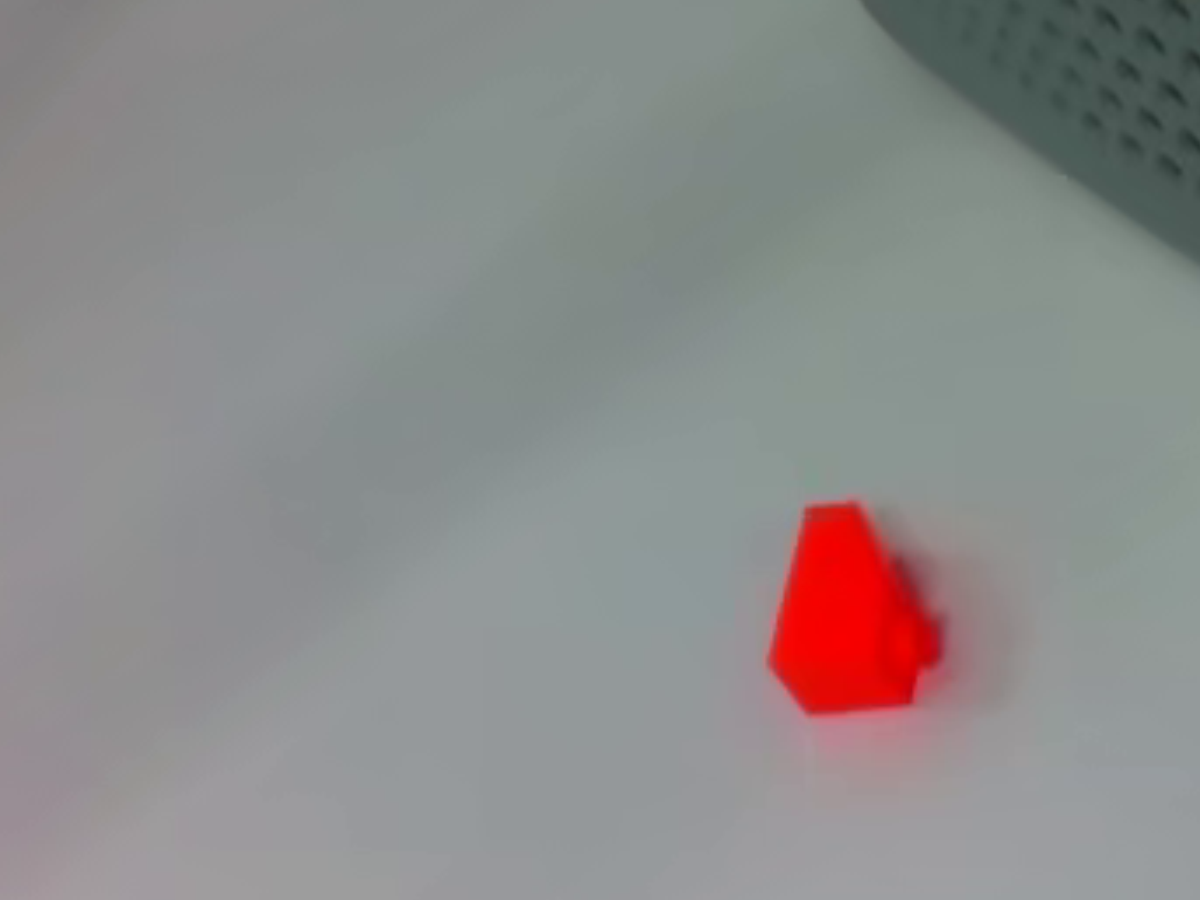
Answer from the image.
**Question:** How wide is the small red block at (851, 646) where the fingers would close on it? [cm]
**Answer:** about 2.2 cm

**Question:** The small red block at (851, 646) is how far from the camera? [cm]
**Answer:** about 32.2 cm

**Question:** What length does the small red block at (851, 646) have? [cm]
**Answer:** about 3.2 cm

